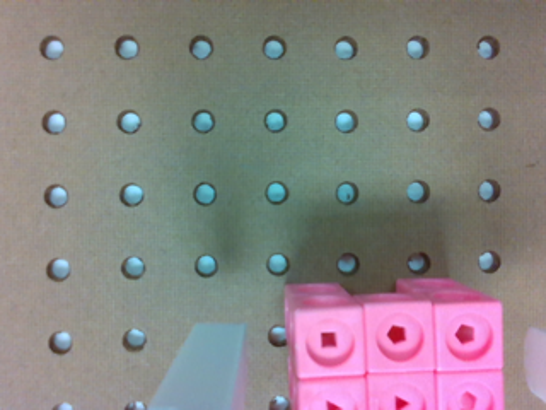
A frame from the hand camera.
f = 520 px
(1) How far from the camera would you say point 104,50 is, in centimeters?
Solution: 18.1
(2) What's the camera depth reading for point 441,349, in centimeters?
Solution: 14.9
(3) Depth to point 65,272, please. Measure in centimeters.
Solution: 18.4
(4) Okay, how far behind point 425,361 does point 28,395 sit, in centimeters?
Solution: 3.5
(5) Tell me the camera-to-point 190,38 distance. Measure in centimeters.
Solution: 18.2
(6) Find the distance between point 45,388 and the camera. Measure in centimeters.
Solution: 18.3
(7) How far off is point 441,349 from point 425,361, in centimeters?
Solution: 0.6
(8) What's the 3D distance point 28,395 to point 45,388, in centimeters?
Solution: 0.6
